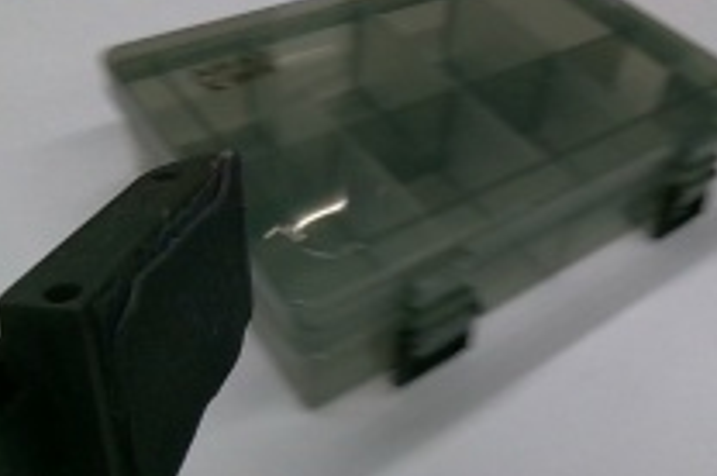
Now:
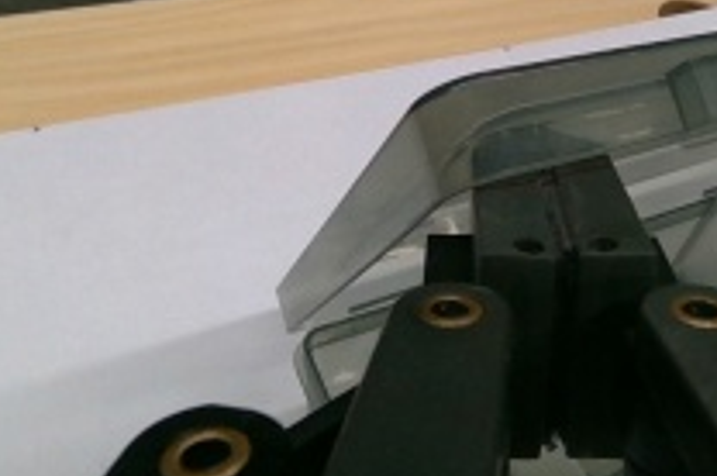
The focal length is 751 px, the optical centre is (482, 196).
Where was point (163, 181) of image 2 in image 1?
out of view
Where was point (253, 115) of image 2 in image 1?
out of view
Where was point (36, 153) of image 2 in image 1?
out of view
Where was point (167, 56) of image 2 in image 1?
out of view
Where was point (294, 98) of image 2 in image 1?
out of view
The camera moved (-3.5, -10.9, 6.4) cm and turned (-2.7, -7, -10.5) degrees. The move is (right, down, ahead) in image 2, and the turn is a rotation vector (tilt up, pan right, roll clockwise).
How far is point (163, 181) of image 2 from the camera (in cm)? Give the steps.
Match in image 1: out of view, so can't triangulate
Estimated depth ~ 26.8 cm
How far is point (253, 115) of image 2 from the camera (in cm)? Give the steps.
Match in image 1: out of view, so can't triangulate
Estimated depth ~ 29.7 cm
